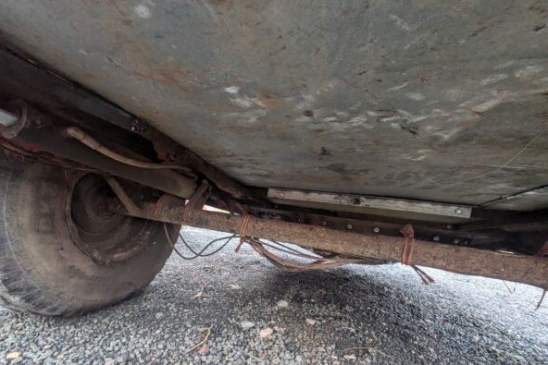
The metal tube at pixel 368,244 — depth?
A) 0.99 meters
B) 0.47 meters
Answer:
A
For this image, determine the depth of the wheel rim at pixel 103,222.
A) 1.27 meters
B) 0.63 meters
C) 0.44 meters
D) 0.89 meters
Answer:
A
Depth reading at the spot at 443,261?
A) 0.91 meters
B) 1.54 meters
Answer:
A
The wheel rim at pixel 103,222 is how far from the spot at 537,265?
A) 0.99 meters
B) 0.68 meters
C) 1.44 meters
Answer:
C
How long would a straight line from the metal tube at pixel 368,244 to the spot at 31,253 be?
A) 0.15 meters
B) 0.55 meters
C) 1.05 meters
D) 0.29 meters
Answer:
C
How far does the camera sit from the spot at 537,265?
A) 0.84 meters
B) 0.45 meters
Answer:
A
